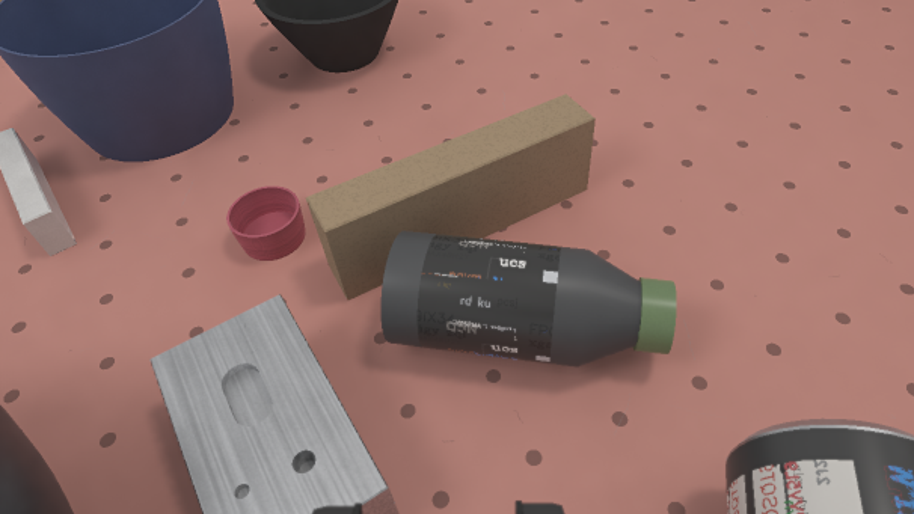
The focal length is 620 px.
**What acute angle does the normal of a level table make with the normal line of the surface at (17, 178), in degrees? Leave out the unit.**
0

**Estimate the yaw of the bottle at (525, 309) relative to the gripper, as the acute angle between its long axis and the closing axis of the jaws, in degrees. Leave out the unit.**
10

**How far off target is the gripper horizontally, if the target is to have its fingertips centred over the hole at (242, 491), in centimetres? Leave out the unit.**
8.0

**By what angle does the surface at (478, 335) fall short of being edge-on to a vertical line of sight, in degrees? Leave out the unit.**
14

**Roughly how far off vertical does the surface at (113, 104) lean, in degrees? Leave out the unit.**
9

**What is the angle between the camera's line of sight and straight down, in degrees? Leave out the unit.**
40

